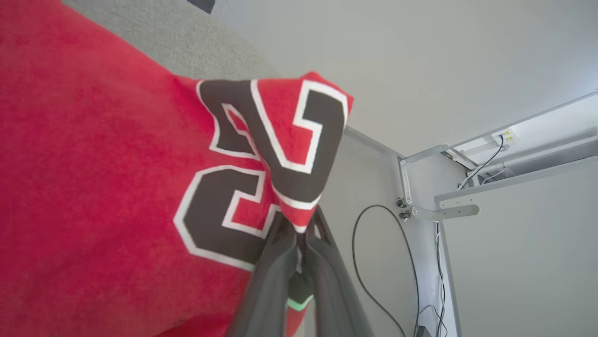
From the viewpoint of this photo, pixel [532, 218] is 0.54 m away.
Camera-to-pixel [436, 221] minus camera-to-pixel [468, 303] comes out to 0.17 m.
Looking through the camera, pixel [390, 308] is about 0.52 m away.
